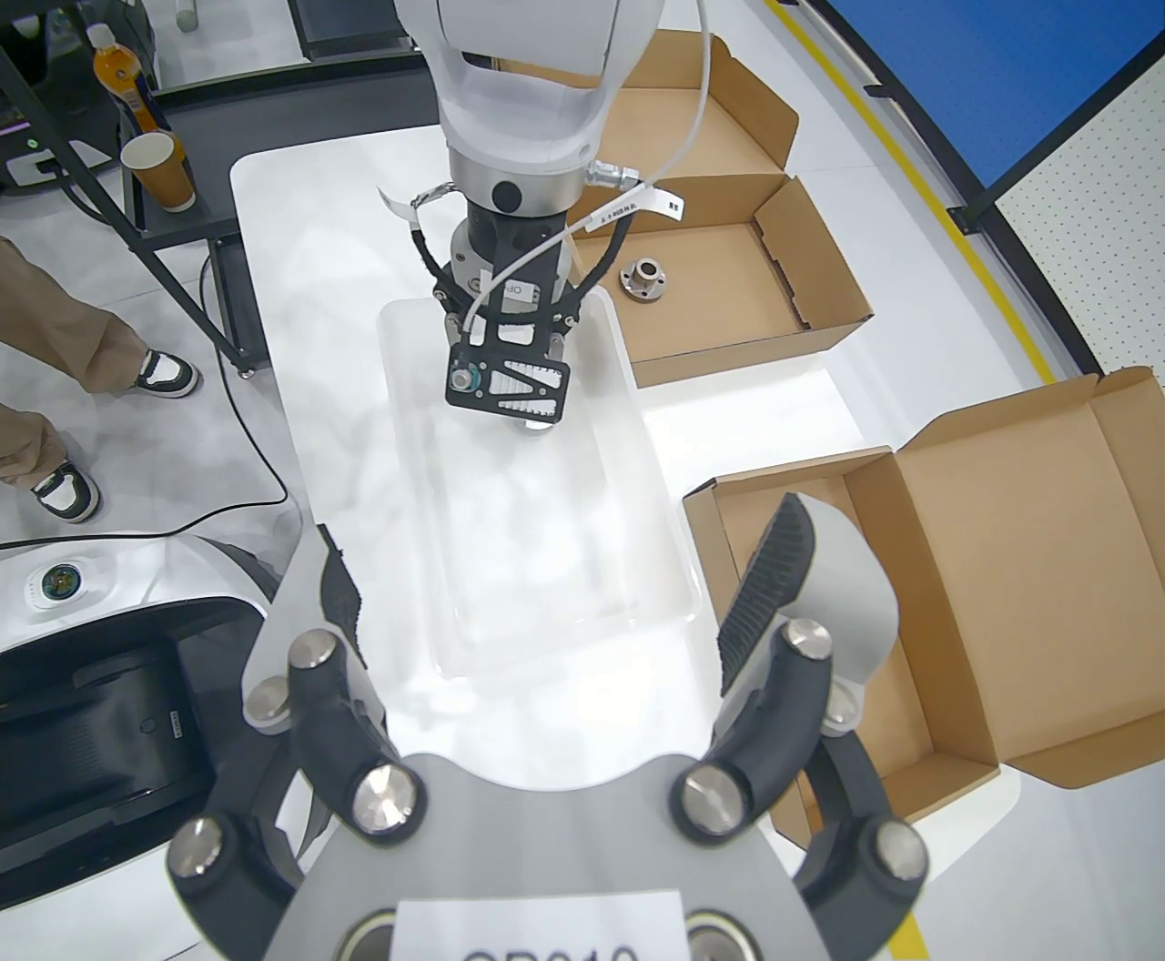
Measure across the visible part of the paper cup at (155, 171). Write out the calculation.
Actual size ≈ 11.3 cm
Edge pixels: (141, 134), (172, 211)
Size in pixels = √((172 − 141)² + (211 − 134)²) = 83 px
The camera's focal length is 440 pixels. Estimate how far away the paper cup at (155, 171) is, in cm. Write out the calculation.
Depth = focal length × actual size / size in pixels = 440 × 11.3 / 83 = 59.9 cm
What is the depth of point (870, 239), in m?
1.387
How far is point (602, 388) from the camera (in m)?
0.426
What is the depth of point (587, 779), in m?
0.367
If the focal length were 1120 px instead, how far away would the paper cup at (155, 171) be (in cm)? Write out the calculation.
Depth = focal length × actual size / size in pixels = 1120 × 11.3 / 83 = 152.5 cm
